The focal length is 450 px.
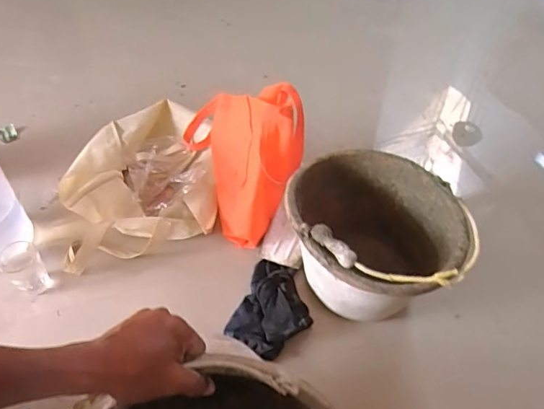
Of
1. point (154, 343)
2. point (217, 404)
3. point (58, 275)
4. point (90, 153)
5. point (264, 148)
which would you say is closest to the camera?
point (154, 343)

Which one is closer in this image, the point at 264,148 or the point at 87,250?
the point at 264,148

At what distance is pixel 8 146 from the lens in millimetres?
1118

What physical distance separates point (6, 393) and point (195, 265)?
51.9 cm

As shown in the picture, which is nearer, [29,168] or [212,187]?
[212,187]

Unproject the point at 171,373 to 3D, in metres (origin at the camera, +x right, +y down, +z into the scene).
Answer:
(-0.088, 0.148, 0.389)

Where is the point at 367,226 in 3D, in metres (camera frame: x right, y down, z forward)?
(0.185, 0.042, 0.889)

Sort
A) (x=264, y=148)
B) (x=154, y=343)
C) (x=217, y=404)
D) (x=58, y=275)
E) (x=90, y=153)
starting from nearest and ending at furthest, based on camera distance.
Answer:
(x=154, y=343) < (x=217, y=404) < (x=264, y=148) < (x=58, y=275) < (x=90, y=153)

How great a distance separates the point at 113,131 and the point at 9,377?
75.0cm

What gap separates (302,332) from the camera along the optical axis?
772 millimetres

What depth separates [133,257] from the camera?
87.2 centimetres

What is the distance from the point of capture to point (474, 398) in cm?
73.2

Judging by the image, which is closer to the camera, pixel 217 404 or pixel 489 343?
pixel 217 404

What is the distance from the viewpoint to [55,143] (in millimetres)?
1108

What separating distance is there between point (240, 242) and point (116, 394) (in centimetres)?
52.6

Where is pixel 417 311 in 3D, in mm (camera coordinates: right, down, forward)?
(253, 186, 797)

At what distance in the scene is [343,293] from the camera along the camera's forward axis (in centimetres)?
69.5

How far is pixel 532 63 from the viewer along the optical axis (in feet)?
7.227

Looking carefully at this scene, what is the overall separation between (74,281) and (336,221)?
520mm

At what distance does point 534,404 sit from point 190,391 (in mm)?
600

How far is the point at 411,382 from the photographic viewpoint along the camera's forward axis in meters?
0.734

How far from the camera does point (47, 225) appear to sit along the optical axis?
0.943 m

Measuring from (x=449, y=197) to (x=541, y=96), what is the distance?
1994 mm
